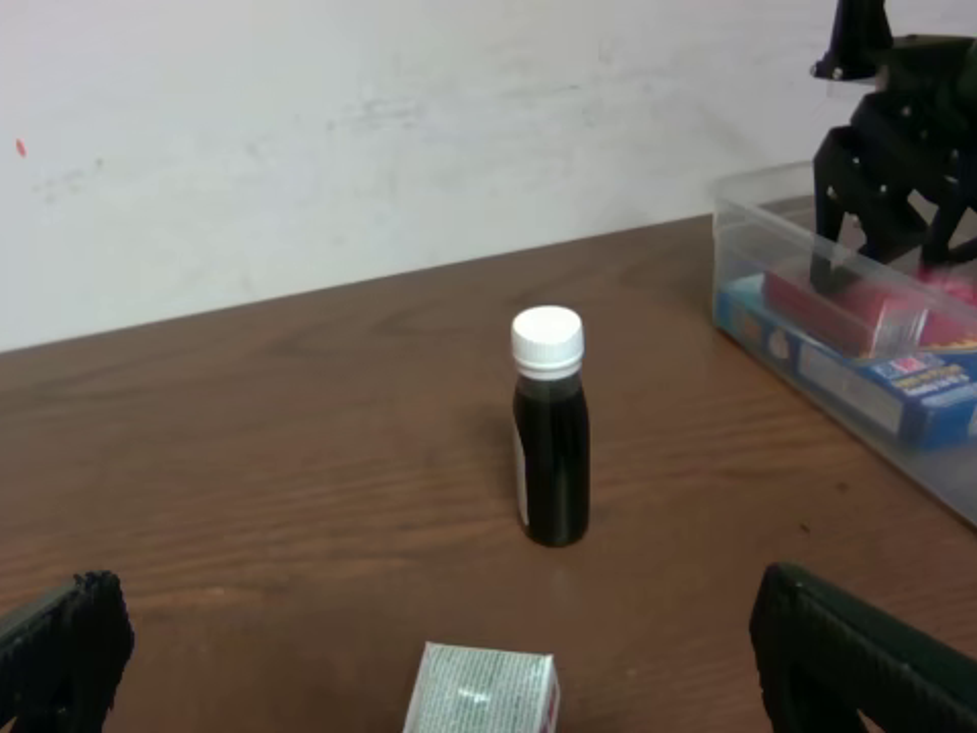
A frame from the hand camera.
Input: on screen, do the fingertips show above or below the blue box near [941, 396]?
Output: below
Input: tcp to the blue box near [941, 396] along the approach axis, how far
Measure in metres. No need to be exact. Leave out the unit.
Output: 0.19
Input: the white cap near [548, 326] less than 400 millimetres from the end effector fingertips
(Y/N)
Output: Y
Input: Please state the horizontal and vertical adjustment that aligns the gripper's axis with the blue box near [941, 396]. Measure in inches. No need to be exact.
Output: right: 9, then down: 3
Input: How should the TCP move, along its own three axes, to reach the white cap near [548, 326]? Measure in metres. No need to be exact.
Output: right: 0.05, then down: 0.03, then forward: 0.18
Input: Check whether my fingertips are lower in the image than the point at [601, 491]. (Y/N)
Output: Y
